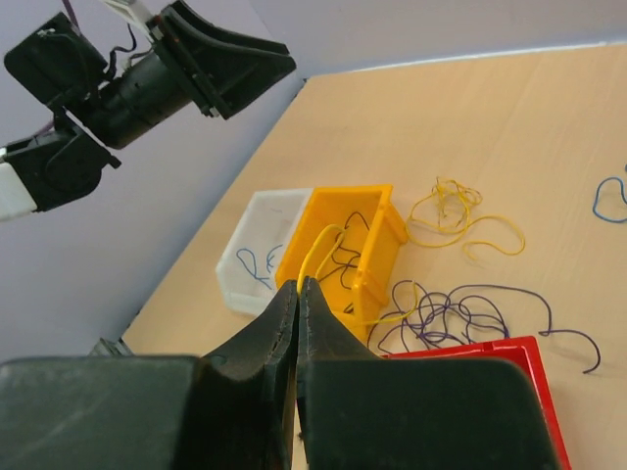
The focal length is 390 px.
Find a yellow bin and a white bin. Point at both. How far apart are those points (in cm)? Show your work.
Yellow bin: pixel (375, 234), depth ≈ 43.8 cm
White bin: pixel (251, 258), depth ≈ 58.6 cm
Offset in the image plane ≈ 16.9 cm
Depth offset = 58.6 - 43.8 = 14.8 cm
Straight-line distance = sqrt(offset in the image plane^2 + depth offset^2) = sqrt(16.9^2 + 14.8^2) = 22.5 cm
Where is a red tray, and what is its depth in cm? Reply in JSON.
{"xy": [521, 352], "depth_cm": 29.6}
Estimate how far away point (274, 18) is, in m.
0.826
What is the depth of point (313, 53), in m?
0.853
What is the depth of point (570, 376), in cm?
33.2
